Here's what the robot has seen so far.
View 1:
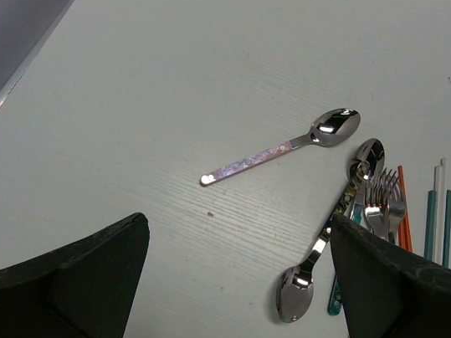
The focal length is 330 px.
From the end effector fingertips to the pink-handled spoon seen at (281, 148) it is 25.3 cm.
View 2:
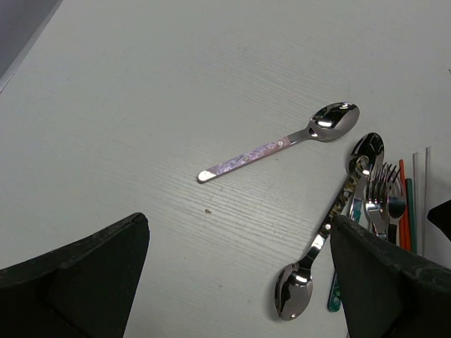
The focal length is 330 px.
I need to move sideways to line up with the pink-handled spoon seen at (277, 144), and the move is 3.6 cm to the right.
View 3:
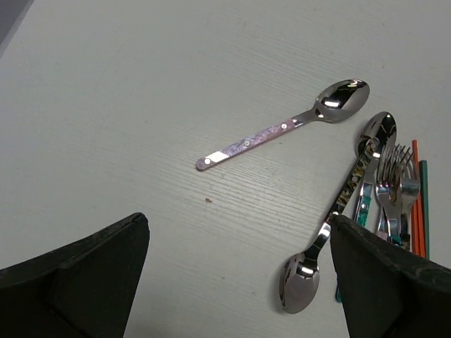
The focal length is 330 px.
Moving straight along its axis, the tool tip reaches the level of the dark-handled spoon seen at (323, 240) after 9.2 cm.
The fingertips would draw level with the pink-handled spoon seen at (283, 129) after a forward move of 19.4 cm.
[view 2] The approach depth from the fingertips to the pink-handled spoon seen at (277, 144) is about 19.9 cm.
